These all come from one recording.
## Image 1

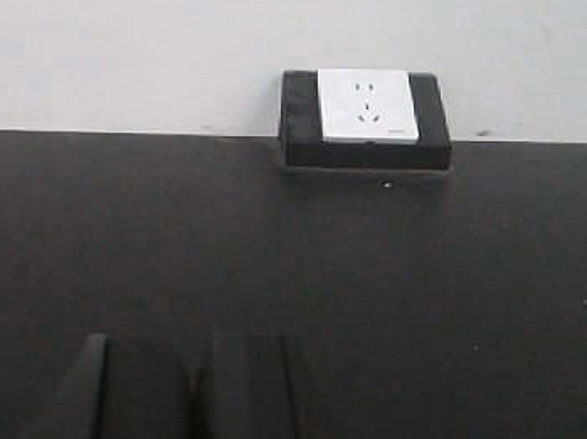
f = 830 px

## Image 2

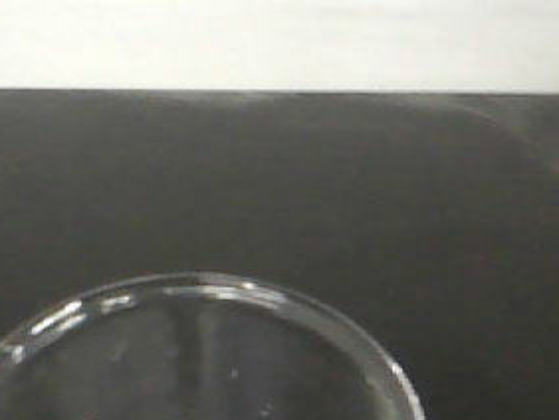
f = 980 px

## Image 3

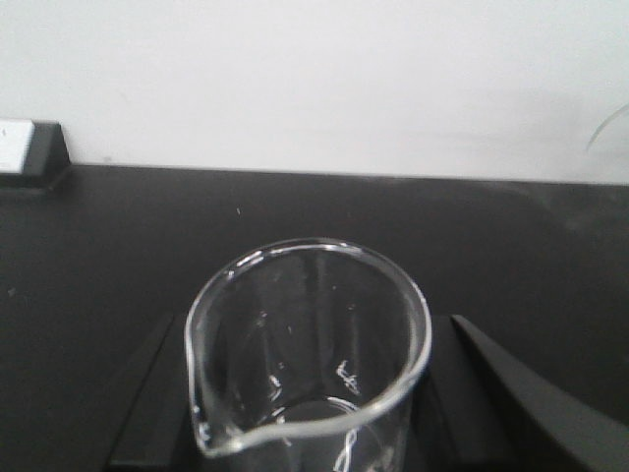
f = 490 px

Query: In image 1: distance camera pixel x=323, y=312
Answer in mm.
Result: 513
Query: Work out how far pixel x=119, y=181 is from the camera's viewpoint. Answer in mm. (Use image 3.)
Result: 731
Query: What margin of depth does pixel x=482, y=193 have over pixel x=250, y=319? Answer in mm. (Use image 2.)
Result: 611
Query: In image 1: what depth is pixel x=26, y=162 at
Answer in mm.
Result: 707
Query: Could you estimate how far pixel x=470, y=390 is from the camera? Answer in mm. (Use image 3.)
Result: 89
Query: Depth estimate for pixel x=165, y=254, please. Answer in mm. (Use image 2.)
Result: 627
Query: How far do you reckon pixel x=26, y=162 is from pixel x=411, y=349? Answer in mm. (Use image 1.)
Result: 394
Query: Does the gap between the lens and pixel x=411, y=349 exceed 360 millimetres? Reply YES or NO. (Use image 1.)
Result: YES
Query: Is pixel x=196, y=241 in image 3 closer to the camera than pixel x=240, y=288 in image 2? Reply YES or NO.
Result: NO
